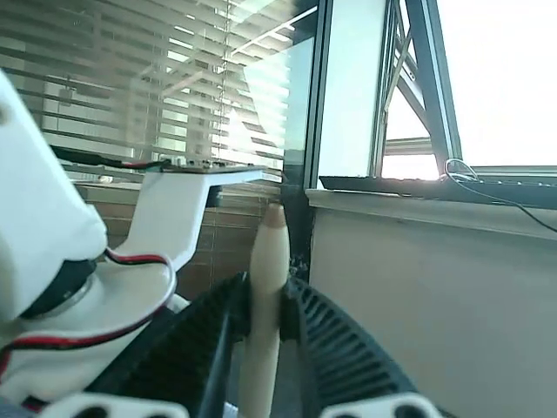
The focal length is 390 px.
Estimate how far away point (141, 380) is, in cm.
8.1
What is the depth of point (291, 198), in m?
0.754
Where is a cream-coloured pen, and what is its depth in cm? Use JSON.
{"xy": [265, 296], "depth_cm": 12.3}
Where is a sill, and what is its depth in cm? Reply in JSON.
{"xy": [435, 204], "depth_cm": 49.6}
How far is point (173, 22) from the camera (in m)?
0.634
